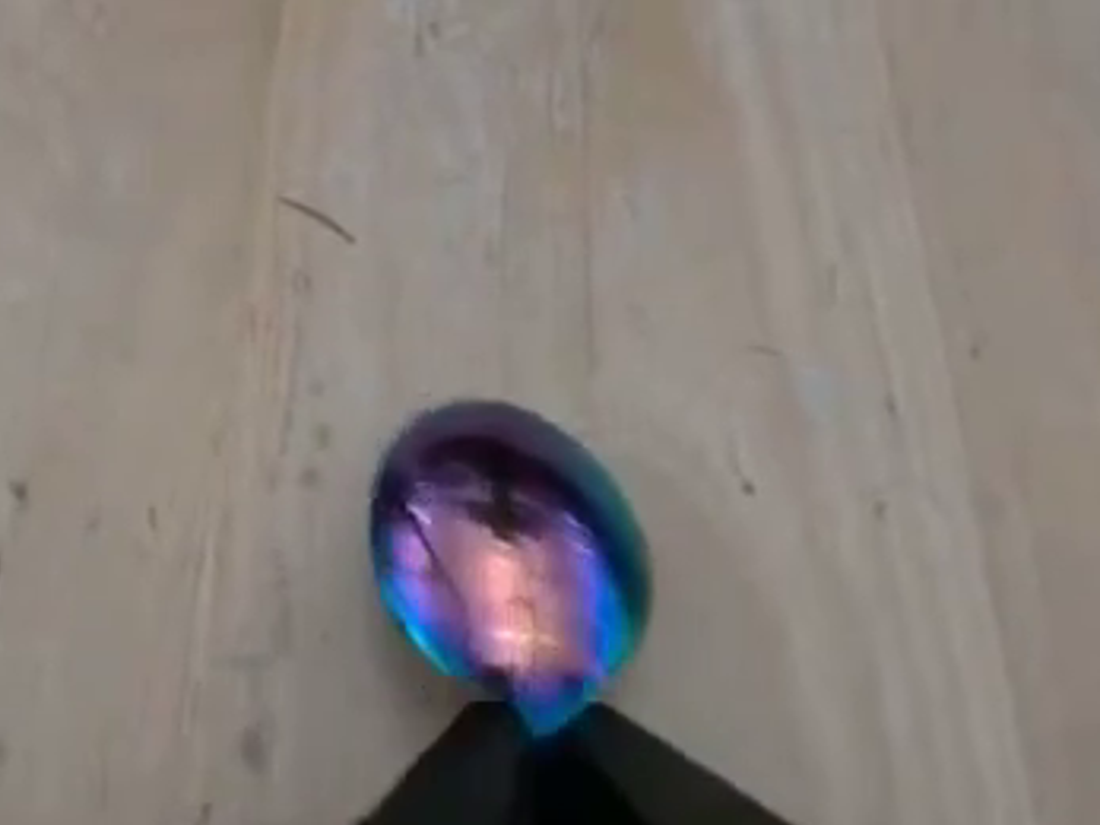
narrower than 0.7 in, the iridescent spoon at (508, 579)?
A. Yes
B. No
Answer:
B.
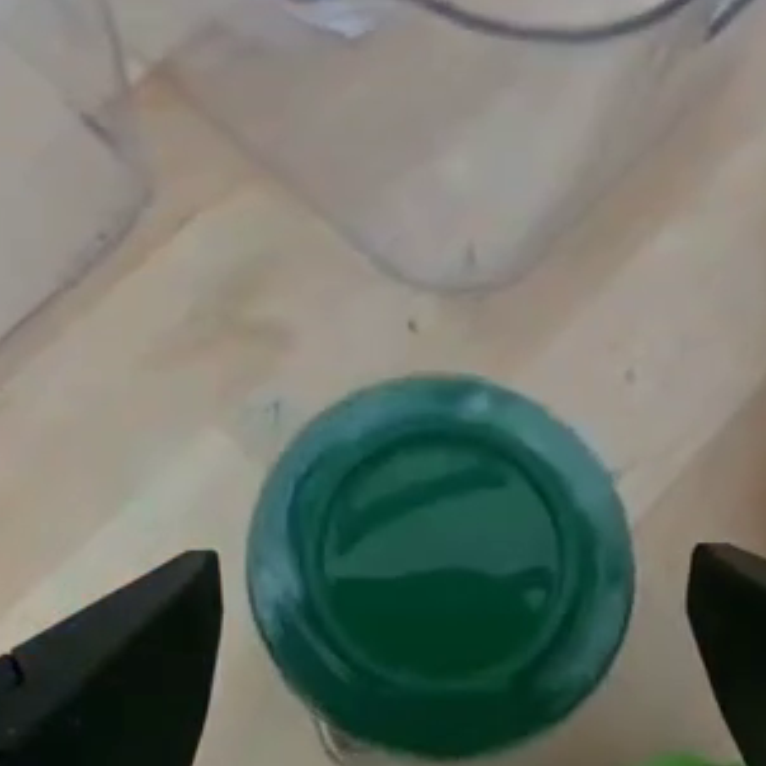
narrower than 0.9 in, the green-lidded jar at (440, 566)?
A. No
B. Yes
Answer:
A.
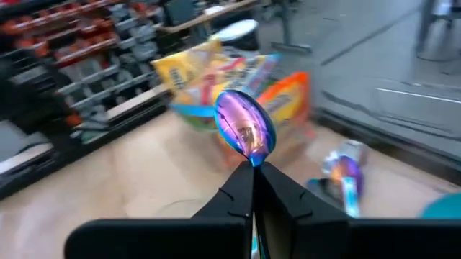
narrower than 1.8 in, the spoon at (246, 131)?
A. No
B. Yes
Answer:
B.
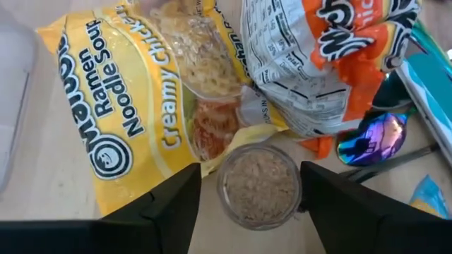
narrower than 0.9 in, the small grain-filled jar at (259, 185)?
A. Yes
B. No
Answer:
B.
